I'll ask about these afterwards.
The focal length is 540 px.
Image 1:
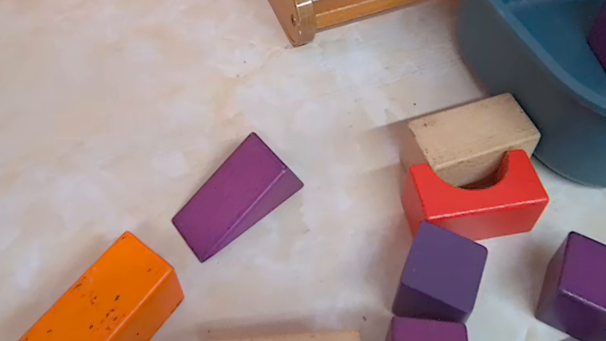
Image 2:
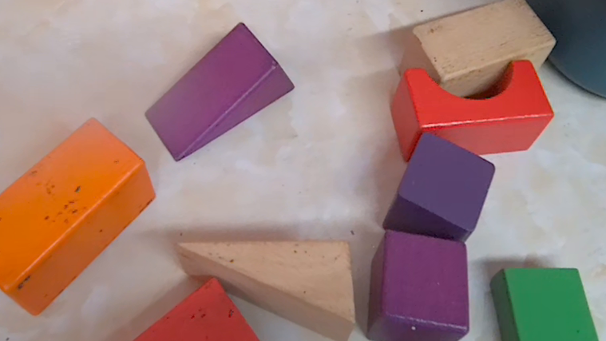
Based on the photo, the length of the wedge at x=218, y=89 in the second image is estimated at 5.9 cm.
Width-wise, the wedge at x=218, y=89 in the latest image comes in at 3.2 cm.
